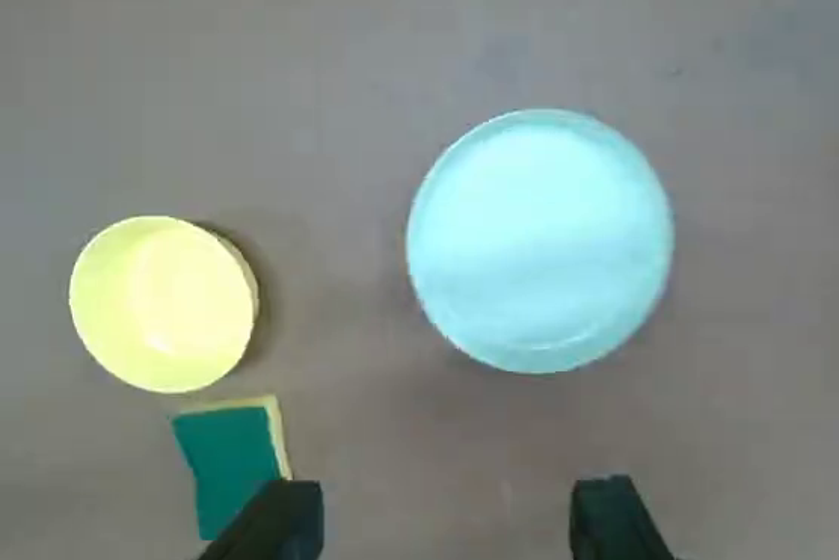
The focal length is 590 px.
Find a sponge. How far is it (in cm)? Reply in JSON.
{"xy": [233, 441], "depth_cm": 44.1}
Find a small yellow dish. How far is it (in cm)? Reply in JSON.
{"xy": [162, 290], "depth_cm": 41.6}
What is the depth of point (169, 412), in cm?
44.0
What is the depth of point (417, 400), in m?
0.446
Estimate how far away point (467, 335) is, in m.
0.426
